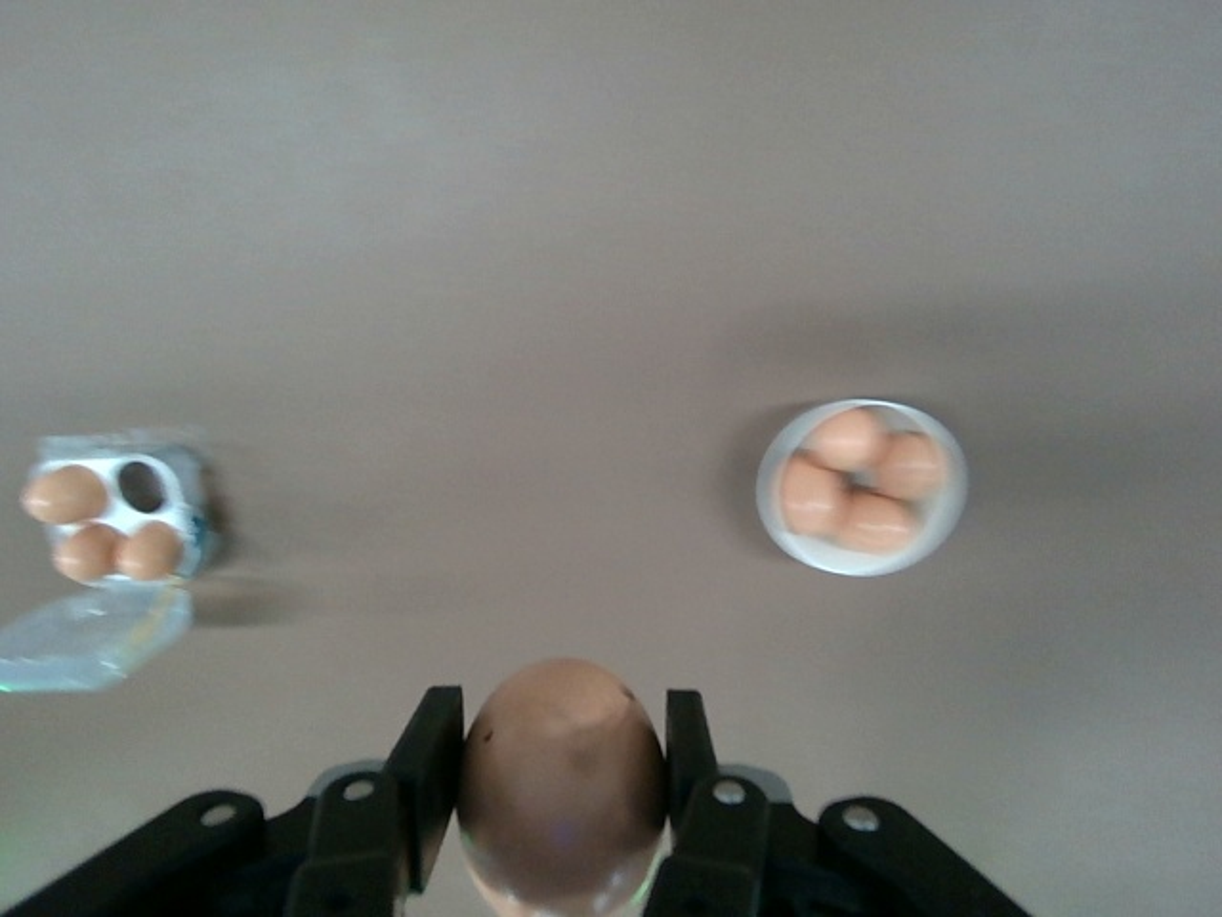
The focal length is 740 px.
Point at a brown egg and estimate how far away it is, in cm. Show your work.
Position in the image: (65, 495)
Opposite edges: (55, 471), (72, 522)
Apparent span = sqrt((72 - 55)^2 + (522 - 471)^2) = 54 px
Actual span: about 3.7 cm
Depth = focal length * actual span / apparent span = 740 * 3.7 / 54 = 50.7 cm
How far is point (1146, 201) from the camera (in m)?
0.444
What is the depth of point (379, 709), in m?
0.614
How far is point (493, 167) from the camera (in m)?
0.464
